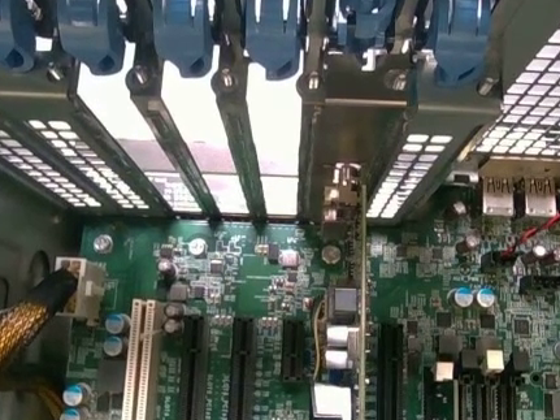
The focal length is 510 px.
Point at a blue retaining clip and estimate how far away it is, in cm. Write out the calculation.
Location: (268, 14)
Opposite edges: (245, 25), (299, 27)
Span in the image = sqrt((299 - 245)^2 + (27 - 25)^2) = 54 px
Actual span: about 1.1 cm
Distance from the camera = focal length * actual span / span in the image = 510 * 1.1 / 54 = 10.4 cm
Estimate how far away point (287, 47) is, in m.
0.108
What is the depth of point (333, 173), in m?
0.164
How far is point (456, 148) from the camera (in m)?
0.142
